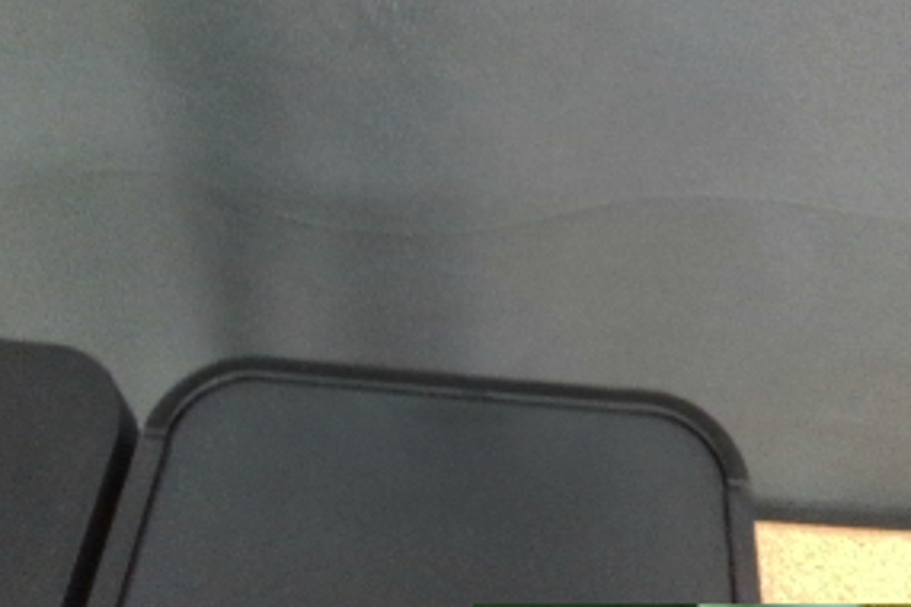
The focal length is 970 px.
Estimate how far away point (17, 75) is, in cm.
33.7
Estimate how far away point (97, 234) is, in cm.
39.1
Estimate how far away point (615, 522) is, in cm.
18.6
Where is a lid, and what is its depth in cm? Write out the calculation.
Position in the image: (292, 484)
Edges: (129, 482), (746, 482)
Size in the image = 746 - 129 = 617 px
Physical size ≈ 11.8 cm
Depth = focal length · physical size / size in the image = 970 · 11.8 / 617 = 18.6 cm
